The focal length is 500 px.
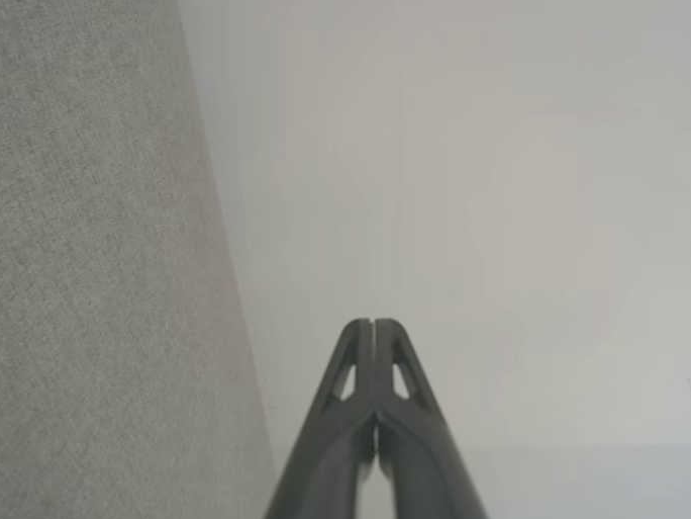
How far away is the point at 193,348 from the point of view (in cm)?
33.1

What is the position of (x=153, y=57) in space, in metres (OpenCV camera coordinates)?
(-0.113, -0.119, 0.291)

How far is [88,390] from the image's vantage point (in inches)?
8.60

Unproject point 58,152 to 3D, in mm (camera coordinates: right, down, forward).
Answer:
(-114, -43, 199)

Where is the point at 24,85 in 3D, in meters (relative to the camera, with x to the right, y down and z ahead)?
(-0.117, -0.063, 0.182)

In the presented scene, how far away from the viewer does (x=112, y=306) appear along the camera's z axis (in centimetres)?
23.5

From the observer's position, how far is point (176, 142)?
31.6 cm

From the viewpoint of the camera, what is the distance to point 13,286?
17.7cm

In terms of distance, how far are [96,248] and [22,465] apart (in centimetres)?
9.0

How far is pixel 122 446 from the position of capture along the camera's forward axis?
0.244 metres

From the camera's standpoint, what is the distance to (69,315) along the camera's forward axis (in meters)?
0.206

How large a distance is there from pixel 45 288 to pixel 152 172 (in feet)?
0.352

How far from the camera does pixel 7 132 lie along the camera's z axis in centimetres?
17.3

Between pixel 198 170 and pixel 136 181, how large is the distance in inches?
3.75

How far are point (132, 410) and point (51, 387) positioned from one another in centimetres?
6.4

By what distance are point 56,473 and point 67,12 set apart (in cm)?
18.7

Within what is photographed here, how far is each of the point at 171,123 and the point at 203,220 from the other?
7.6 centimetres

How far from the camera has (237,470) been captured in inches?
17.19
